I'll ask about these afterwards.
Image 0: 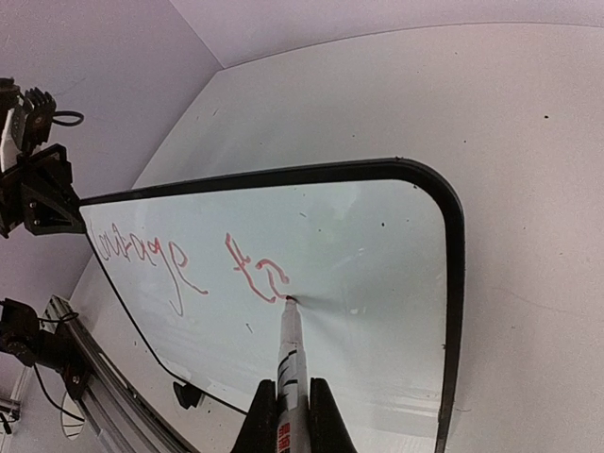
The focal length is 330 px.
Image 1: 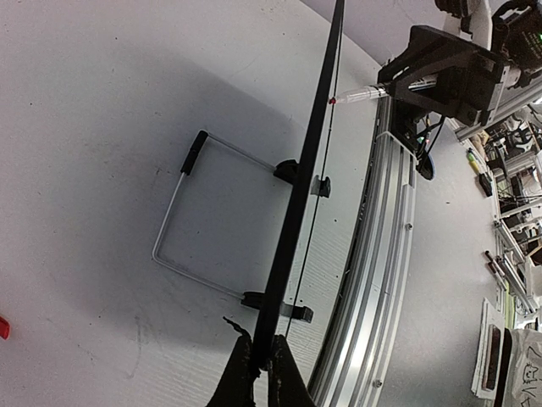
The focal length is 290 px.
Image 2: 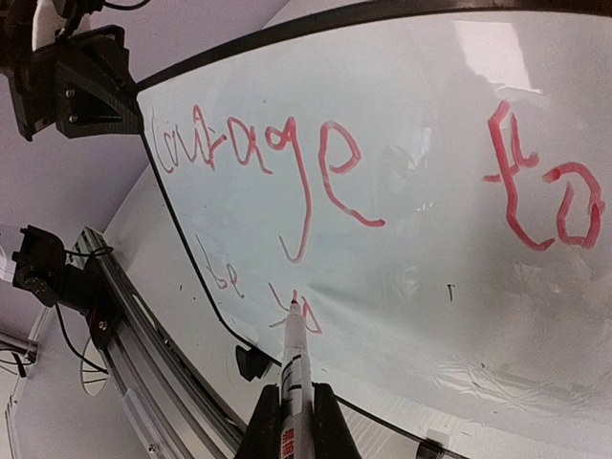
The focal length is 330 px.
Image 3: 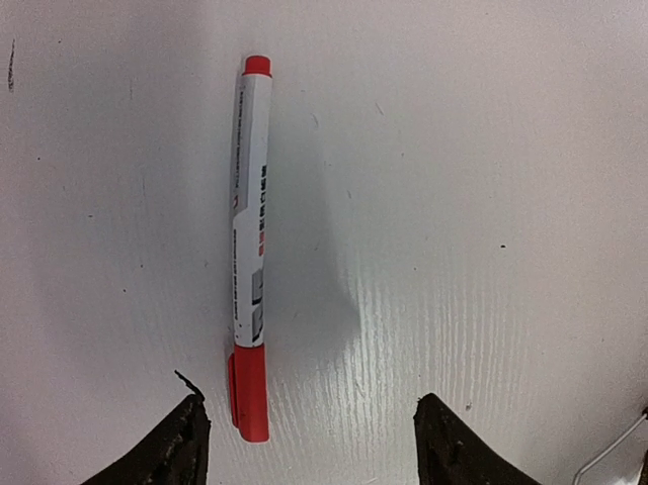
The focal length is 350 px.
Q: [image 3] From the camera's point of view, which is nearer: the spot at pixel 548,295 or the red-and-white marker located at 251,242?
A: It's the red-and-white marker located at 251,242.
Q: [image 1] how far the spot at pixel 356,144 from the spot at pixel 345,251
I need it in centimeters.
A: Around 18.6 centimetres.
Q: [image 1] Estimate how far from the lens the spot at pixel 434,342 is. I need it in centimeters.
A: The camera is 37.9 centimetres from the spot at pixel 434,342.
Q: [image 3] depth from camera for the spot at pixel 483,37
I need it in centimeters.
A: The spot at pixel 483,37 sits about 12.9 centimetres away.
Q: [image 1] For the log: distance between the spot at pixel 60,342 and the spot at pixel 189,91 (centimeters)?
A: The distance is about 30.8 centimetres.
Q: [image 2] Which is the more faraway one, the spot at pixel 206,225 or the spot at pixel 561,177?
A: The spot at pixel 206,225, I'd say.
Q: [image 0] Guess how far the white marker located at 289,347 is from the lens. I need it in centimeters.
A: Looks like 10.9 centimetres.
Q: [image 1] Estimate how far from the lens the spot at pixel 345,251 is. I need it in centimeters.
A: It's roughly 36.1 centimetres from the lens.
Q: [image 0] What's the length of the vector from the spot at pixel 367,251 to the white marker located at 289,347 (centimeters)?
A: roughly 4.3 centimetres
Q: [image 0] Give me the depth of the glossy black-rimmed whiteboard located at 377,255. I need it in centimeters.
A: Depth: 10.9 centimetres.
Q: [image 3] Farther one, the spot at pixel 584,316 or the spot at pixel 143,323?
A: The spot at pixel 584,316 sits farther back.
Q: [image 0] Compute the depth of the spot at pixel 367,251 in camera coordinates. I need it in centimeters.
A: About 11.0 centimetres.
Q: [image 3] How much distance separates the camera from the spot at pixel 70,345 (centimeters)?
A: The spot at pixel 70,345 sits about 11.1 centimetres away.
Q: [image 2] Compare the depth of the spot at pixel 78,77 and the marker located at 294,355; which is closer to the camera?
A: It looks like the marker located at 294,355 is nearer.
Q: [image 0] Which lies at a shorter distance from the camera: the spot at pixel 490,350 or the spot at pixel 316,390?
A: The spot at pixel 316,390 is closer.
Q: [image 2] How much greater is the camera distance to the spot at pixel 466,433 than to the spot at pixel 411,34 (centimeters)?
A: I'd say 7.2 centimetres.
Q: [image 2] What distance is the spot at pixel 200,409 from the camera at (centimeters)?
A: Maybe 27.2 centimetres.
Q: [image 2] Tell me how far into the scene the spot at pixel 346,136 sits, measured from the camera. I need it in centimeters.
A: The camera is 9.6 centimetres from the spot at pixel 346,136.
